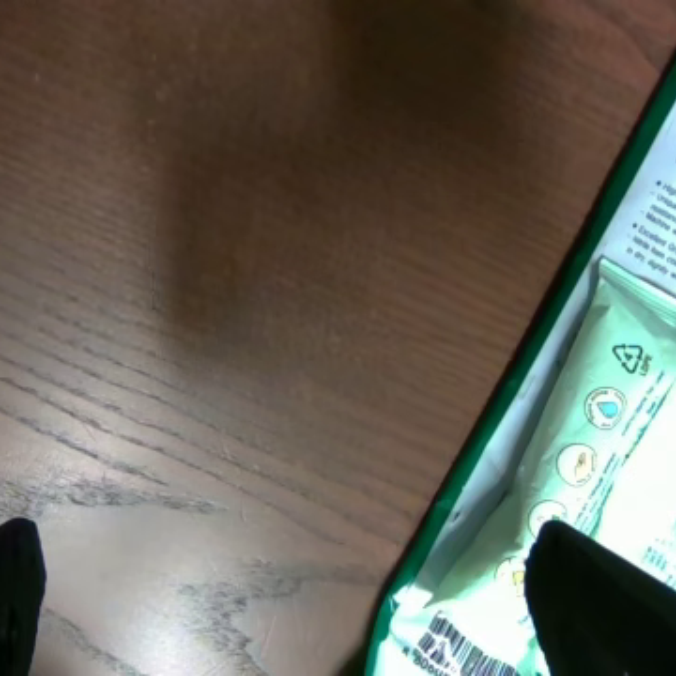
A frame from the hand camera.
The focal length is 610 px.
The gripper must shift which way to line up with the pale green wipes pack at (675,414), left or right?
From what I can see, right.

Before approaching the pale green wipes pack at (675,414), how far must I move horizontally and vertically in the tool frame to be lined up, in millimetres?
You'd move 120 millimetres to the right and 28 millimetres down.

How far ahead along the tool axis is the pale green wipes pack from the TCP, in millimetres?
I'd say 84 millimetres.

